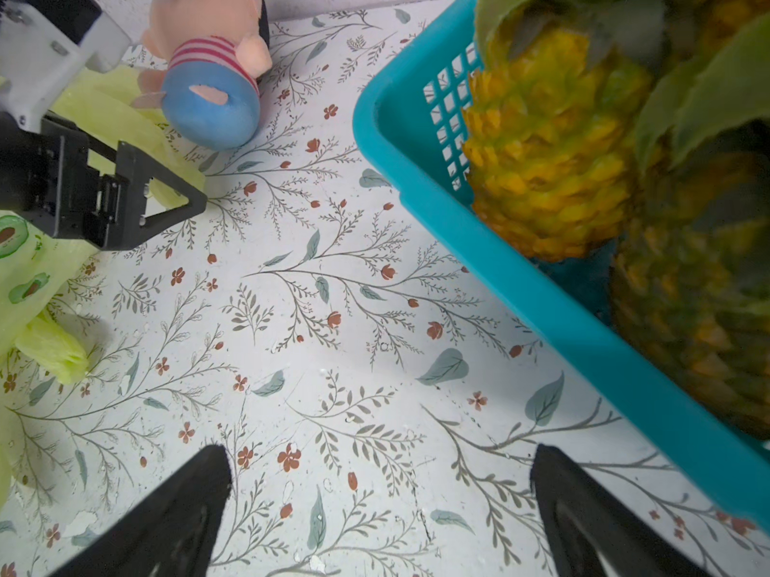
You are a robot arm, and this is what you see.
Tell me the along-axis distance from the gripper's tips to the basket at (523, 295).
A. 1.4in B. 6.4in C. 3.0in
A. 1.4in
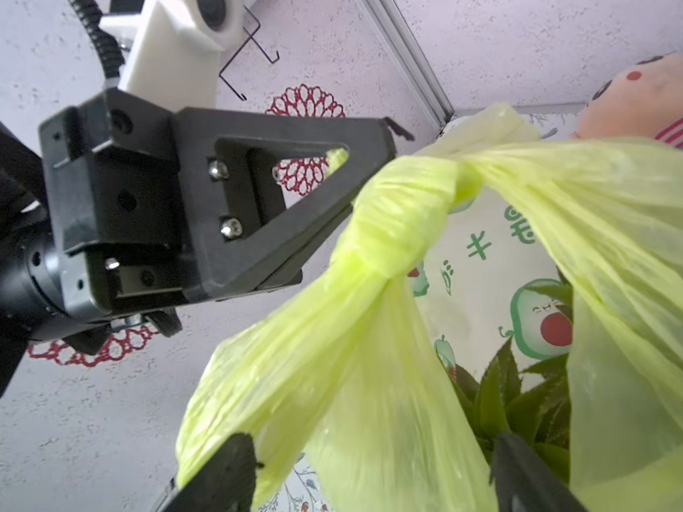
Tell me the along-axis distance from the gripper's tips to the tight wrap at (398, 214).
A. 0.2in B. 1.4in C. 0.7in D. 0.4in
B. 1.4in
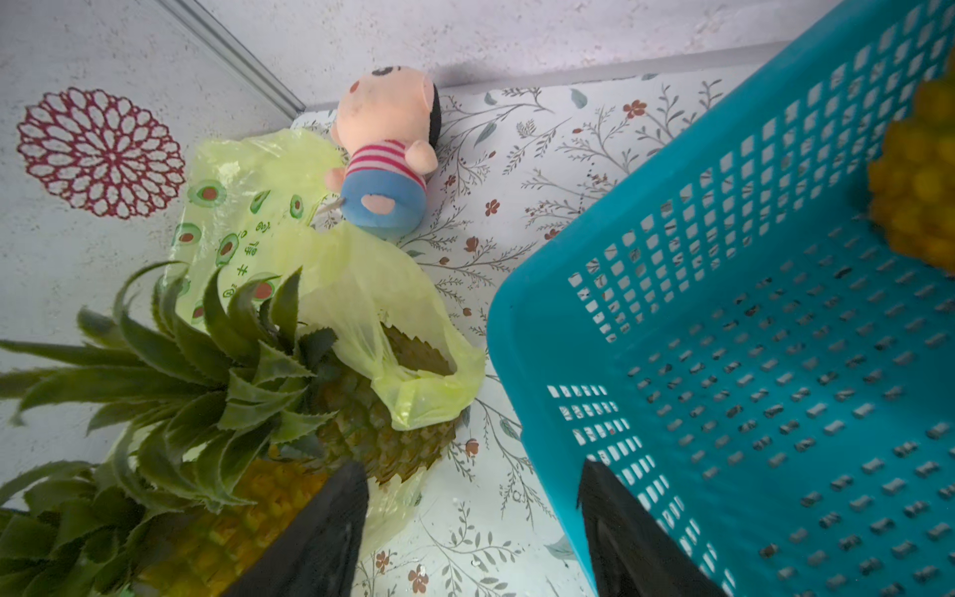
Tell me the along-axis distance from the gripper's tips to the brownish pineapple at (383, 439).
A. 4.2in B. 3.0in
B. 3.0in
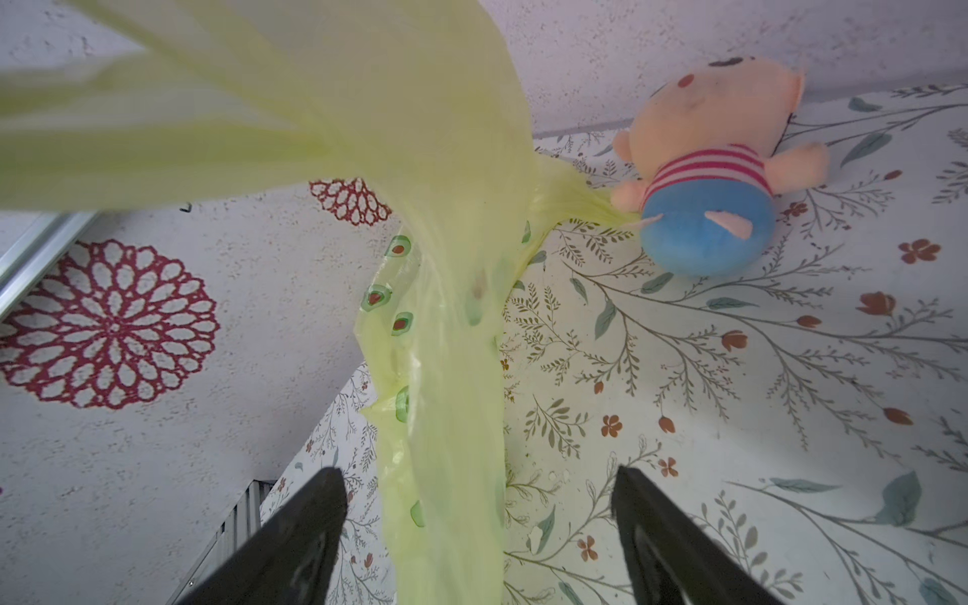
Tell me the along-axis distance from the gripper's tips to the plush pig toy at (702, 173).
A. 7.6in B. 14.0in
A. 7.6in
